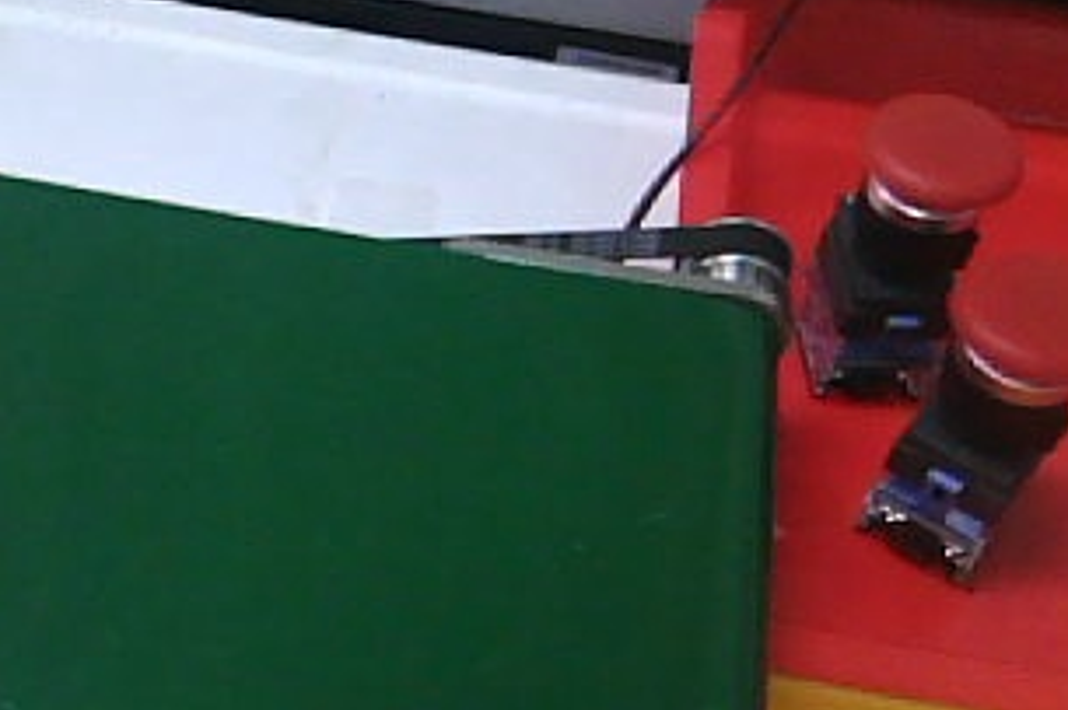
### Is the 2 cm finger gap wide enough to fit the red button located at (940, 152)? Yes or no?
No

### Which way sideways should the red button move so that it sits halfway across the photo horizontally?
left

